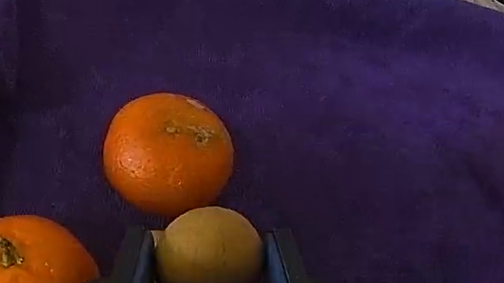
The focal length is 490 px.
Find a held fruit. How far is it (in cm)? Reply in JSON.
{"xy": [168, 153], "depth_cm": 14.4}
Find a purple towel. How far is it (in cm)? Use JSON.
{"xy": [375, 84], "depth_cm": 21.7}
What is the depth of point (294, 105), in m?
0.201
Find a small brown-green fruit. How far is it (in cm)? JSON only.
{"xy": [209, 256], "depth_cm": 10.9}
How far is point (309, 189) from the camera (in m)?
0.175
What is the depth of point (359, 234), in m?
0.165
